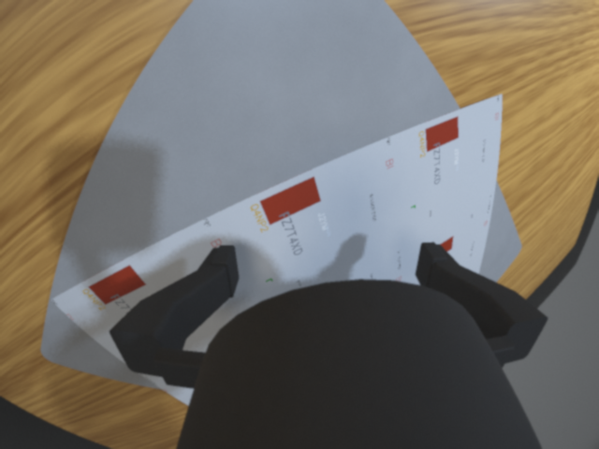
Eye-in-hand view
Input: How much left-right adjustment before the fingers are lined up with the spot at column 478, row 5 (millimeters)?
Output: right: 90 mm
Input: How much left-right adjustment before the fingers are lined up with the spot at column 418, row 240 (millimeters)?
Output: right: 68 mm
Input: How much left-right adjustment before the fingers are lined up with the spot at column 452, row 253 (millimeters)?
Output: right: 111 mm
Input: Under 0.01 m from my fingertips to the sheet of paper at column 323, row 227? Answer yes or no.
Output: no
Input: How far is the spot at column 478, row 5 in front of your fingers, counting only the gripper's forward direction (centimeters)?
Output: about 5.2 cm
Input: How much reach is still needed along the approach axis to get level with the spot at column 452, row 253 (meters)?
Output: about 0.085 m
